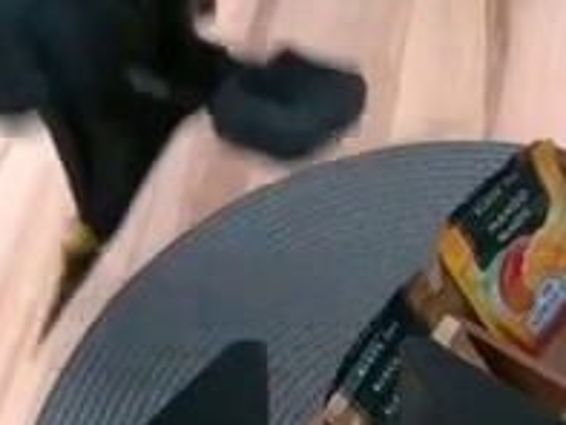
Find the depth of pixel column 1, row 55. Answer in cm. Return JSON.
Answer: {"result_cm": 26.7}
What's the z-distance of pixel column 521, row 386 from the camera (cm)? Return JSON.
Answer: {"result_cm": 34.4}
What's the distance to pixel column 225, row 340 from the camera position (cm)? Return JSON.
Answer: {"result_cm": 42.0}
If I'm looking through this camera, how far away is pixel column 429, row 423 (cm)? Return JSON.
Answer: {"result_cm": 8.9}
